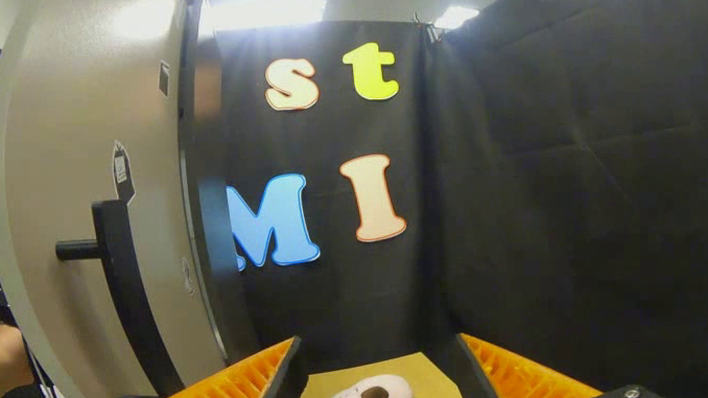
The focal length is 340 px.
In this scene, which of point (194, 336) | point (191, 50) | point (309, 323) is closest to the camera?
point (194, 336)

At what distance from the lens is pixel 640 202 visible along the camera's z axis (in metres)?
0.500

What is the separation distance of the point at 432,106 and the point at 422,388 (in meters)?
0.972

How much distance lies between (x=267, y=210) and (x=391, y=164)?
1.332 ft

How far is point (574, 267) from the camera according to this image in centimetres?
65.1

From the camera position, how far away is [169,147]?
0.353m

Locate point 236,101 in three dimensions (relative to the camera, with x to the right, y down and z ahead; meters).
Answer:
(-0.388, -0.357, 1.006)

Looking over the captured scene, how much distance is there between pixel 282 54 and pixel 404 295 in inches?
39.83

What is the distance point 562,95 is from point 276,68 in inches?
35.85

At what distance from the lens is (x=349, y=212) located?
972 mm

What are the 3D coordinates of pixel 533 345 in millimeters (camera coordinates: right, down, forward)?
(475, 454, 728)

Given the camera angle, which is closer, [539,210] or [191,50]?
[191,50]

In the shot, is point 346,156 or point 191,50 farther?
point 346,156

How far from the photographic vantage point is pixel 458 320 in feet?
3.083

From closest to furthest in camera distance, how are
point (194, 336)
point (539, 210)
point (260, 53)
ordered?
point (194, 336), point (539, 210), point (260, 53)

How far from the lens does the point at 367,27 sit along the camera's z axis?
1.177 meters

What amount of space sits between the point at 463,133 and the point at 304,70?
23.42 inches

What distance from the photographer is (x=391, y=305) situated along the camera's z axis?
937 mm

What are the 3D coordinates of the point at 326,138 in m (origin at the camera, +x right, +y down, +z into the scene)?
(-0.087, -0.213, 1.022)

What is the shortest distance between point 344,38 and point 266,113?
0.475 meters

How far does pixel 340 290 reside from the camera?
92.2 cm

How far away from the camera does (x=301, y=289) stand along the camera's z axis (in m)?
0.901

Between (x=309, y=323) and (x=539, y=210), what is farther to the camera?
(x=309, y=323)
